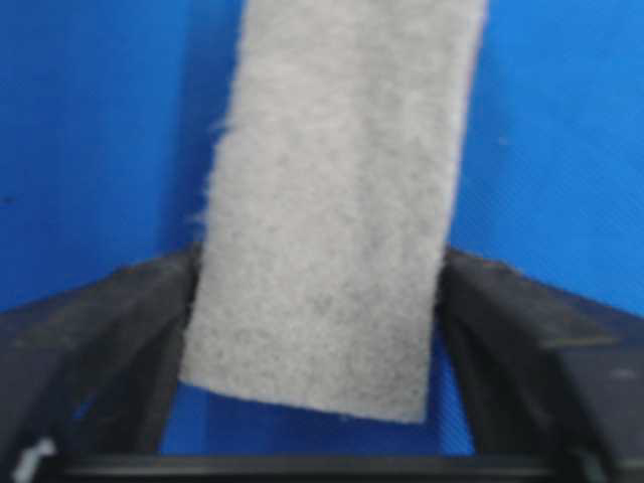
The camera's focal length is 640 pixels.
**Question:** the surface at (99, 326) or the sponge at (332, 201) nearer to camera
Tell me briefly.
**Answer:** Should be the surface at (99, 326).

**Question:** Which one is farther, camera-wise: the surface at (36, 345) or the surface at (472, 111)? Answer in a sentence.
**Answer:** The surface at (472, 111) is deeper.

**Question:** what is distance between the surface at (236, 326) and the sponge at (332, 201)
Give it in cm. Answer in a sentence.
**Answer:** It's about 3.7 centimeters.

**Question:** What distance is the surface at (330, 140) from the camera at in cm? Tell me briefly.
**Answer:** 15.3 centimeters or so.

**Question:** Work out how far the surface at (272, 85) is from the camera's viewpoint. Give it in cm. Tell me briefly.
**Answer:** Looks like 15.4 centimeters.

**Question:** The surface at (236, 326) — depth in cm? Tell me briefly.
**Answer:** Around 14.9 centimeters.

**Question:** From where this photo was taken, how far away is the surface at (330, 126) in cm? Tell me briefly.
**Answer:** Looks like 15.3 centimeters.

